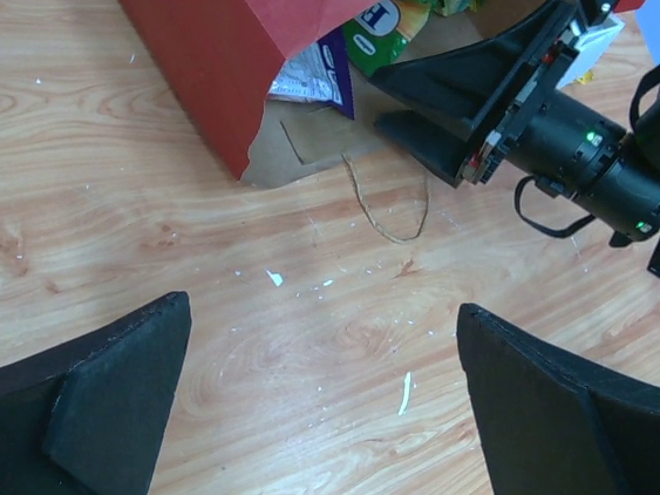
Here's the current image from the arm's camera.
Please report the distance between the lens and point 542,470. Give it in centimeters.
9.1 cm

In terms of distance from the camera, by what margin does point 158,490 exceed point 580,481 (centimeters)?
19.9 cm

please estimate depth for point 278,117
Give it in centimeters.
36.7 cm

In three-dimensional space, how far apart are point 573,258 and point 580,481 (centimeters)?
45.5 cm

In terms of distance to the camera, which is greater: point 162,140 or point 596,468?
point 162,140

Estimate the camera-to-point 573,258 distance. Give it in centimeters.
47.9 cm

